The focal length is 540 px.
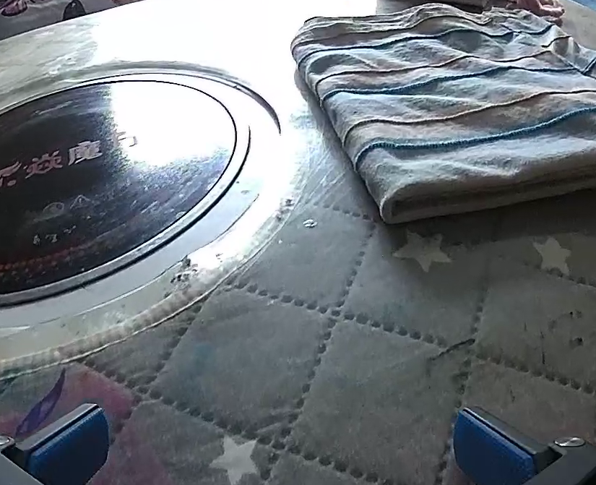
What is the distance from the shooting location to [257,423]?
0.532 ft

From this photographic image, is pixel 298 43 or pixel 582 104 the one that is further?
pixel 298 43

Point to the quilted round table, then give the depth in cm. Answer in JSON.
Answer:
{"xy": [351, 337], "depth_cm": 18.8}

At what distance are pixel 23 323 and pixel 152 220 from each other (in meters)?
0.079

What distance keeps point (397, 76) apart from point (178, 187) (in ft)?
0.487

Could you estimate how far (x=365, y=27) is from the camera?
365mm

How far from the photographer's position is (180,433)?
0.160 meters

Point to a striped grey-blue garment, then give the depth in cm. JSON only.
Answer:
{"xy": [488, 113], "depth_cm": 27.0}

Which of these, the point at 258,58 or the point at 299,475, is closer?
the point at 299,475

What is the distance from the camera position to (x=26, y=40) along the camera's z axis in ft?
1.651

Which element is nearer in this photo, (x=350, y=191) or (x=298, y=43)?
(x=350, y=191)

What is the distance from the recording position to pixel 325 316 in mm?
196

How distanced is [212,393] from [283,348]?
0.030 meters

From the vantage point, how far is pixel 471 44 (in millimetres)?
341

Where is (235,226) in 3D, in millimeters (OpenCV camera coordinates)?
(-28, -7, 240)

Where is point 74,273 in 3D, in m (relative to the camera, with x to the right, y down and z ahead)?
(-0.099, 0.013, 0.223)

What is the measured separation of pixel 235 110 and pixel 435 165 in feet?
0.490

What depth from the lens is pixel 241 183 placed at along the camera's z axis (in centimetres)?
26.7

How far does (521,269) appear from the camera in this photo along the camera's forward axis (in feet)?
0.693

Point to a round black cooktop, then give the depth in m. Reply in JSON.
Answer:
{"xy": [62, 192], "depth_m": 0.274}
